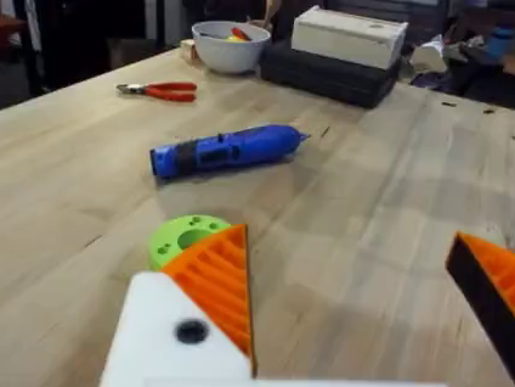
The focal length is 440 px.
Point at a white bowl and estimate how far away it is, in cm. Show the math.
Pixel: (228, 45)
Opposite edges: (196, 47), (264, 47)
Size in pixels = 264 − 196 = 68 px
Physical size ≈ 12.8 cm
Distance from the camera = focal length × physical size / size in pixels = 440 × 12.8 / 68 = 82.8 cm
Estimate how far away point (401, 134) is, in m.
0.708
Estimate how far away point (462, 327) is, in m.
0.385
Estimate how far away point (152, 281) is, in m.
0.151
